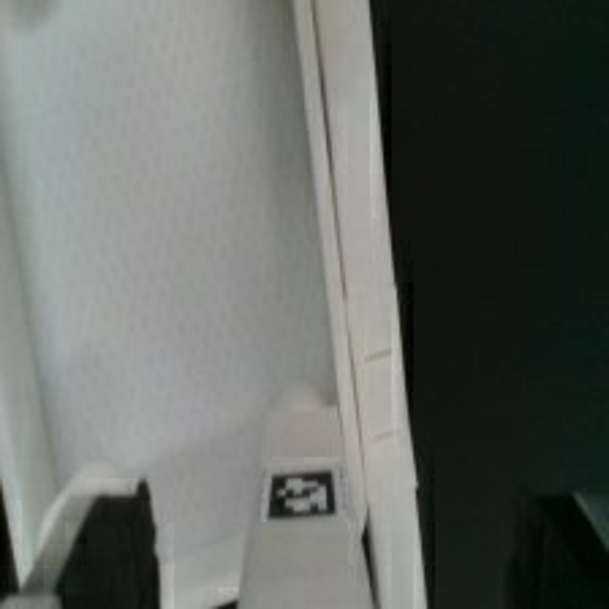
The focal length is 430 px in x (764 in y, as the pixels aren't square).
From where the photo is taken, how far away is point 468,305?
0.211 meters

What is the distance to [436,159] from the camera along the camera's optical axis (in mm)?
205

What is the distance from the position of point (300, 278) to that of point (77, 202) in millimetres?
106

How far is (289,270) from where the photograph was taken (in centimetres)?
20.6

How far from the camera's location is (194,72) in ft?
0.650

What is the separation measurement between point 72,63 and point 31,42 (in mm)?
19

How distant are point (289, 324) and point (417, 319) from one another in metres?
0.063

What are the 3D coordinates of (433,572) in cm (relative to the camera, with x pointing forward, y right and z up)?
(22.1, 6.4, -7.9)

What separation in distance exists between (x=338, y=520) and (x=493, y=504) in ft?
0.438

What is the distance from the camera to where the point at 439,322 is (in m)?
0.211

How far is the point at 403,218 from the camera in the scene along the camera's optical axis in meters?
0.206

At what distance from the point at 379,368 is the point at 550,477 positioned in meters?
0.103

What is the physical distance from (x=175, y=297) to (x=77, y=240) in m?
0.047

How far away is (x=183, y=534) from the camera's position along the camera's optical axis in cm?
21.4

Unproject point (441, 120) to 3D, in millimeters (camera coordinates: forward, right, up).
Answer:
(204, 63, 48)

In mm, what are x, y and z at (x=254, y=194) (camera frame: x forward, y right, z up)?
(203, -26, 28)

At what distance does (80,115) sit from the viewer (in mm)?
198

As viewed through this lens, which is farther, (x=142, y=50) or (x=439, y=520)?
(x=439, y=520)

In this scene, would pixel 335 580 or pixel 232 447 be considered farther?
pixel 232 447

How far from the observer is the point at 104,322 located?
20.6 cm

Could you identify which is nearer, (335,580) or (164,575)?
(335,580)
